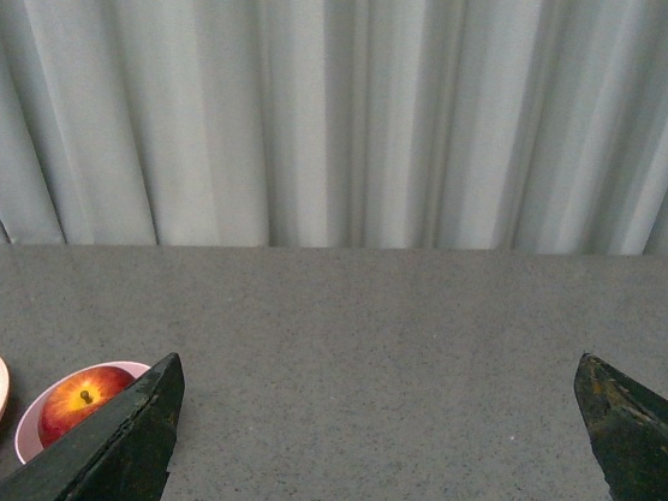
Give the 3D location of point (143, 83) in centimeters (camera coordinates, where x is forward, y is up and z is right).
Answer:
(63.2, 22.1, -25.3)

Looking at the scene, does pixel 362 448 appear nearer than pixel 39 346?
Yes

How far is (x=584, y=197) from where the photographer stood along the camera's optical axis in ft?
2.305

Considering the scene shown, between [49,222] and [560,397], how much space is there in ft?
2.409

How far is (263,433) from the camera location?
433 millimetres

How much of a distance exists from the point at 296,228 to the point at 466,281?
26.9cm

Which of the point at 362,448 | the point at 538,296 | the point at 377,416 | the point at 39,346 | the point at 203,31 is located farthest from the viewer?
the point at 538,296

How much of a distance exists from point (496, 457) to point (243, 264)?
0.422 m

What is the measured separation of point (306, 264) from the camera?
2.279 ft

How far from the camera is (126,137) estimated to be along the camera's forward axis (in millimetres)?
656

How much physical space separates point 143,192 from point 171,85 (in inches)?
6.68

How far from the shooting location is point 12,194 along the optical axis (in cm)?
68.7

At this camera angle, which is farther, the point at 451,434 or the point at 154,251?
the point at 154,251

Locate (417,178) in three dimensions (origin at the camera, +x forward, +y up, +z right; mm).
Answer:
(702, 105, 122)

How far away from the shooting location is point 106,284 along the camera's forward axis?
646mm

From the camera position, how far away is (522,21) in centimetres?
58.3

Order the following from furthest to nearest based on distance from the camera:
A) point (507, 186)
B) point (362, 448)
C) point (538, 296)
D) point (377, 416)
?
point (507, 186), point (538, 296), point (377, 416), point (362, 448)

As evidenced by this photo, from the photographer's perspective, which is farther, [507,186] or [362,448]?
[507,186]

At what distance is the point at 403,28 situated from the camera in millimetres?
603

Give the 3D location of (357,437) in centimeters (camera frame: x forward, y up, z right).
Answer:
(42.9, -17.0, 2.1)

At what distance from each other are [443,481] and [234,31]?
1.787 feet

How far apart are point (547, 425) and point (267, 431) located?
0.260 metres

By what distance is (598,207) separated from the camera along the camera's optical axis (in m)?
0.732
